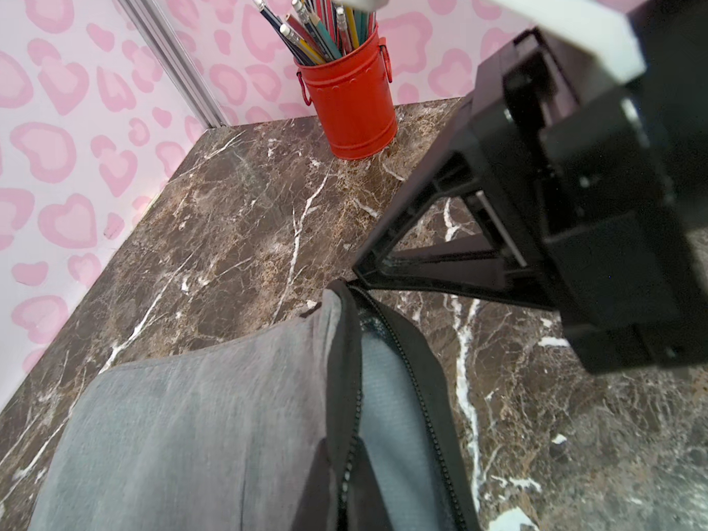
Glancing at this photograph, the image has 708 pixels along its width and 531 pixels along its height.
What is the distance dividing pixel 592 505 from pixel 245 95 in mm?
670

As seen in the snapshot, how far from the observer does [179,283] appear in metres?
0.41

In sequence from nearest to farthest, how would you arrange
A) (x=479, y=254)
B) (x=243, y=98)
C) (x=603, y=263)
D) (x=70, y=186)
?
1. (x=603, y=263)
2. (x=479, y=254)
3. (x=70, y=186)
4. (x=243, y=98)

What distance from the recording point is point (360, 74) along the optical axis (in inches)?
14.06

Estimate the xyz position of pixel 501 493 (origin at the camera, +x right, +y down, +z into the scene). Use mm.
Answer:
(89, 129, 215)

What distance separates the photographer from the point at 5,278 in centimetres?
40.5

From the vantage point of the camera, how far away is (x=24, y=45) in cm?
40.4

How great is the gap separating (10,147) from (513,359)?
1.927 ft

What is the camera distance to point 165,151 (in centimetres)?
58.5

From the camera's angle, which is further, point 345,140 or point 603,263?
point 345,140

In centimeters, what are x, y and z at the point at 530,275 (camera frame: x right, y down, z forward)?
(5.6, 0.3, 11.2)

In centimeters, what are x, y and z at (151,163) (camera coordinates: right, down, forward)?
(-34.1, -16.1, 56.3)

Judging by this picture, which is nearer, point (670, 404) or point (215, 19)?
point (670, 404)

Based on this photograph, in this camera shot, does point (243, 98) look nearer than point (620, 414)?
No

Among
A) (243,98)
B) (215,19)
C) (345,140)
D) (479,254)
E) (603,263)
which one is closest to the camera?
(603,263)

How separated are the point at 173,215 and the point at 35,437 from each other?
11.20 inches

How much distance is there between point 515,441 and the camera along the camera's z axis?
0.744 feet

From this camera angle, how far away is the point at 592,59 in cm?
7.7

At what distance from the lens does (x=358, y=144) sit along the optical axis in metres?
0.42

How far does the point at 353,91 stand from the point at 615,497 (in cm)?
36.9

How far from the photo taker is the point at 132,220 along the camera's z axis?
539 mm

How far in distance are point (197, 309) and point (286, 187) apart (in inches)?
7.06

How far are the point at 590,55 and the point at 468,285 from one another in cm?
7.5
